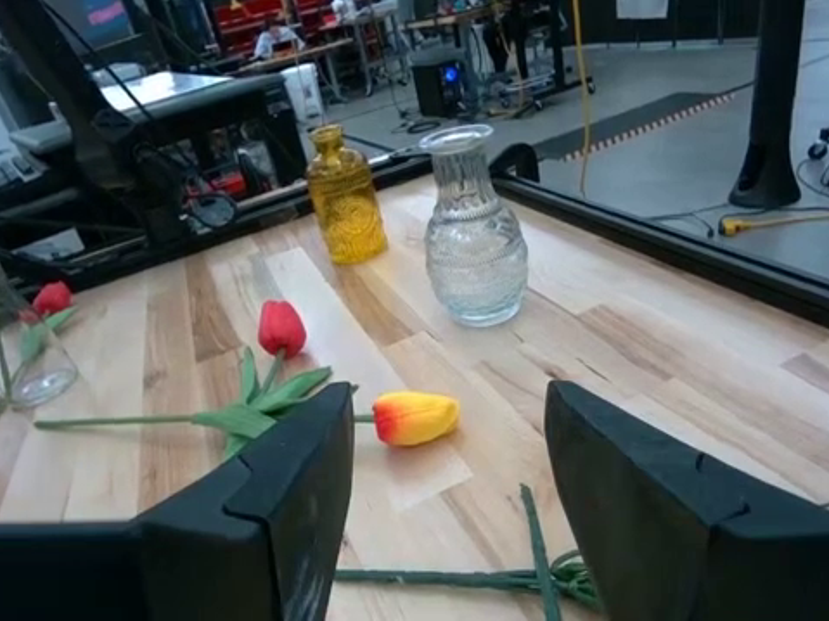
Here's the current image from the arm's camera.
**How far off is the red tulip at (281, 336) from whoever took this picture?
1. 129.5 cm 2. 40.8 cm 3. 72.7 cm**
2. 40.8 cm

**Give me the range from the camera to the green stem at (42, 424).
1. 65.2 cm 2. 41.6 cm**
2. 41.6 cm

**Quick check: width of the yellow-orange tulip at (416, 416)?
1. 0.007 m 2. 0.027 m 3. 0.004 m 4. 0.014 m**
2. 0.027 m

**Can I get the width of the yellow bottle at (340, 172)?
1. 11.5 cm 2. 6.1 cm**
2. 6.1 cm

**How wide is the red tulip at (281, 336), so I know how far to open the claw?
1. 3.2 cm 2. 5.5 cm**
1. 3.2 cm

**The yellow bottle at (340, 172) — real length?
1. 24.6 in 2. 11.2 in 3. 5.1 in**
3. 5.1 in

